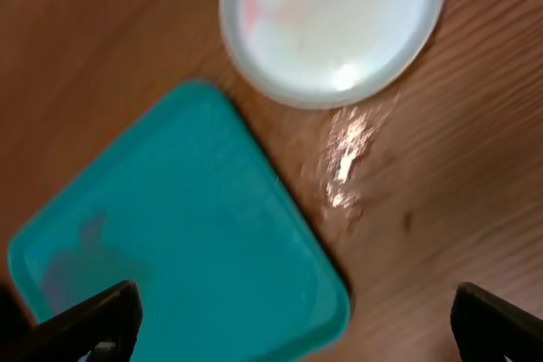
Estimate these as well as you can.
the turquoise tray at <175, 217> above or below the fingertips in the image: Above
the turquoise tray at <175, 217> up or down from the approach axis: Down
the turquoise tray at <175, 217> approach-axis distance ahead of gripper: 24cm
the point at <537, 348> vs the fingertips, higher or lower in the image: Lower
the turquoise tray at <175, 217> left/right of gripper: Left
